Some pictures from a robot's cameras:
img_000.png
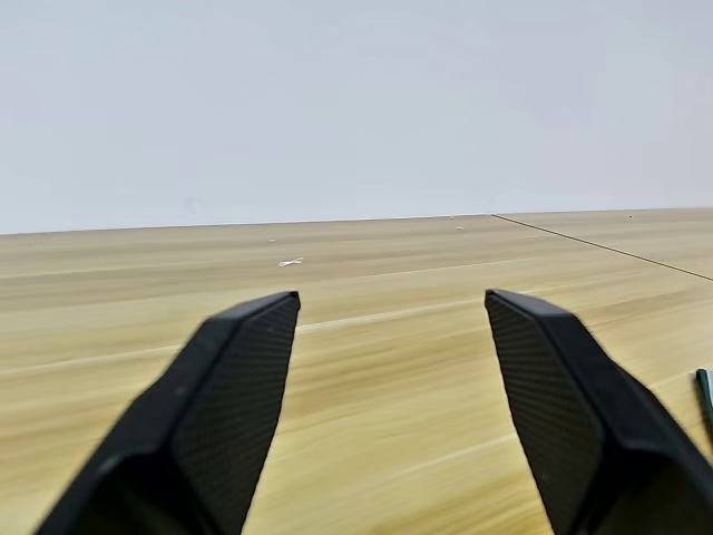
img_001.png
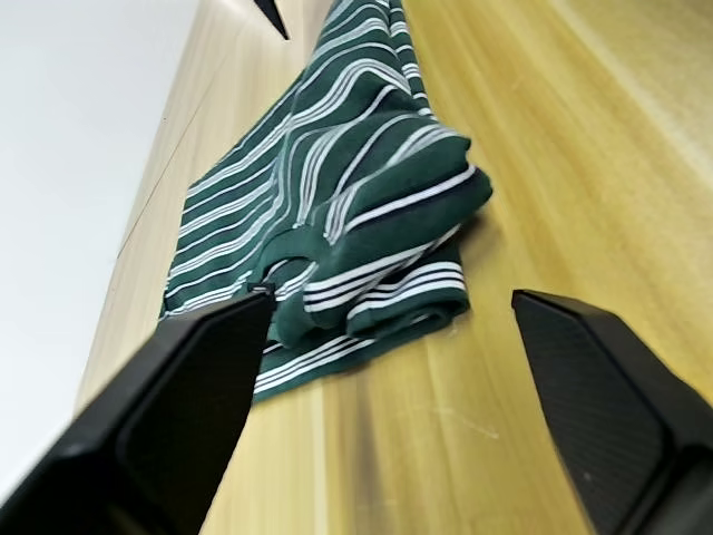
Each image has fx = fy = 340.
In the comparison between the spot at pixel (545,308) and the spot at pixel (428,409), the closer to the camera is the spot at pixel (545,308).
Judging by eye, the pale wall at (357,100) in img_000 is 23.8 inches from the camera.
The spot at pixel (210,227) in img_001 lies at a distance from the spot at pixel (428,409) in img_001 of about 9.6 inches.
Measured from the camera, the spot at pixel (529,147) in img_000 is 28.8 inches away.
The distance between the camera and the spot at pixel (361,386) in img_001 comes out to 5.7 inches.
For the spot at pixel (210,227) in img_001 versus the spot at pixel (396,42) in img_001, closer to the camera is the spot at pixel (396,42) in img_001.
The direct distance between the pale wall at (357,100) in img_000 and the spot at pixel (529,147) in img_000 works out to 15.5 inches.
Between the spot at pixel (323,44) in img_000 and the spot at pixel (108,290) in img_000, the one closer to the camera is the spot at pixel (108,290) in img_000.
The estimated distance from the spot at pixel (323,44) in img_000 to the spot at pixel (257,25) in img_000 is 4.1 inches.
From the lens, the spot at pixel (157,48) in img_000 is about 19.4 inches away.
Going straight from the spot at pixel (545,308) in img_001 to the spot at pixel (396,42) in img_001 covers 7.2 inches.
